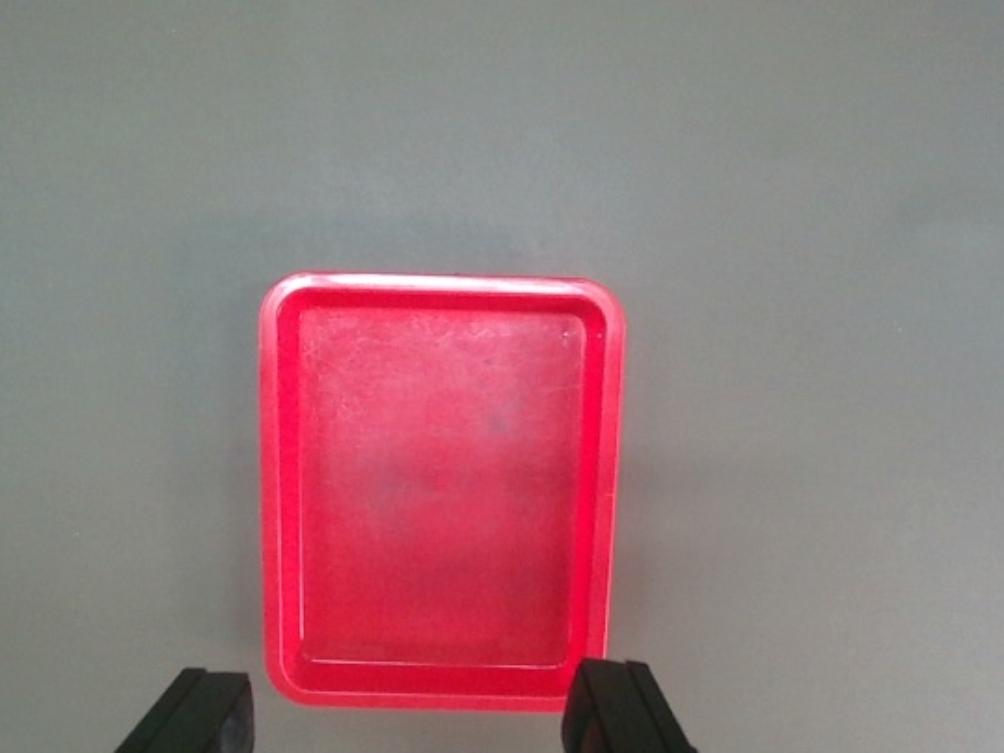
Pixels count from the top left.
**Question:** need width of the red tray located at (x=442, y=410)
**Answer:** 26.3cm

